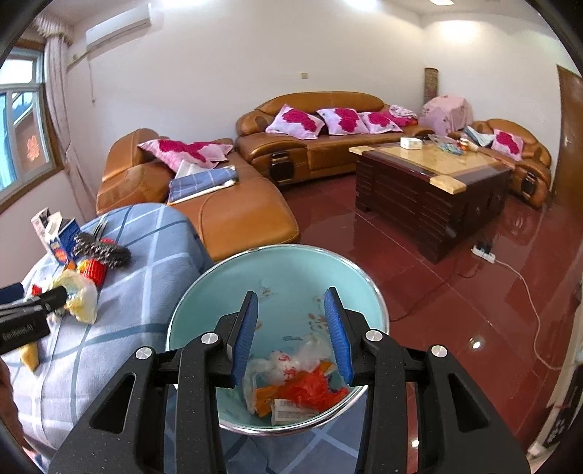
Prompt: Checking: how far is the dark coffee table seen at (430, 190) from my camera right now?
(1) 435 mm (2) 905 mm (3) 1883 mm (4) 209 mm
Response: 2

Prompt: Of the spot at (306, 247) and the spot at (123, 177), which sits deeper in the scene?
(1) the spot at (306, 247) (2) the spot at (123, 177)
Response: 2

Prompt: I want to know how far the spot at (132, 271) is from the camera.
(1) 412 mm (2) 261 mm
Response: 2

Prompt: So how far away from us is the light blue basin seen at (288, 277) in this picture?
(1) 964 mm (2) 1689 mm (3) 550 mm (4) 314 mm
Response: 4

